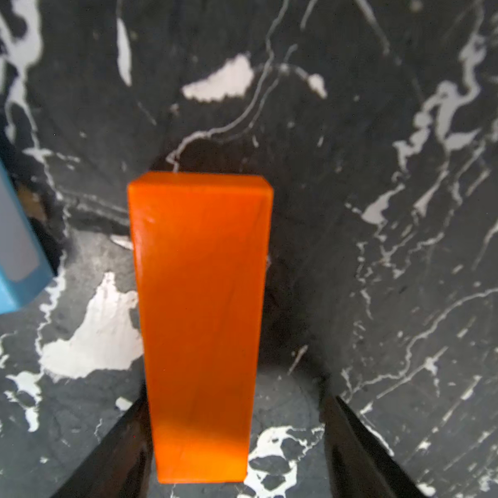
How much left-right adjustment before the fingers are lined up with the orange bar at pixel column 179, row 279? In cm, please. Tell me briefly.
That's 1.4 centimeters to the left.
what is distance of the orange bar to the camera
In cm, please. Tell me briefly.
I'd estimate 6.0 centimeters.
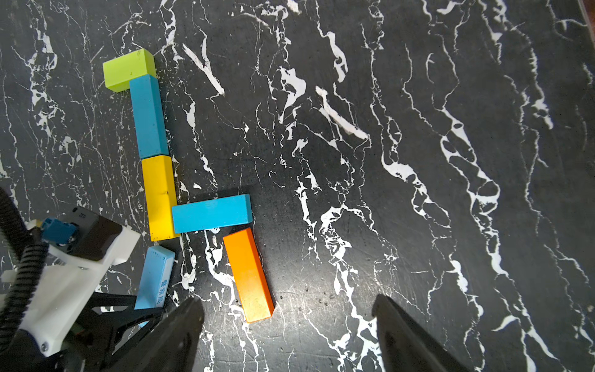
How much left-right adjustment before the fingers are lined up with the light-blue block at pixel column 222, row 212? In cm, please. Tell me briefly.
That's 7.4 centimeters to the left.
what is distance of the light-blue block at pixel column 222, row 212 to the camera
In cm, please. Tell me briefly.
I'd estimate 22.6 centimeters.
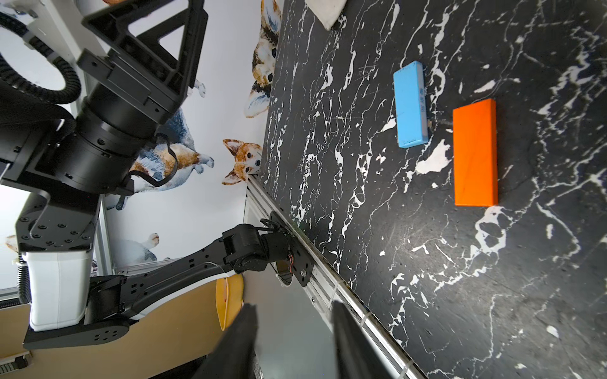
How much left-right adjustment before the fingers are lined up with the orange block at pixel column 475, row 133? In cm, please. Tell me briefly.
That's 16.5 centimeters to the right.
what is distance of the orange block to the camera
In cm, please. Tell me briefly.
I'd estimate 19.5 centimeters.
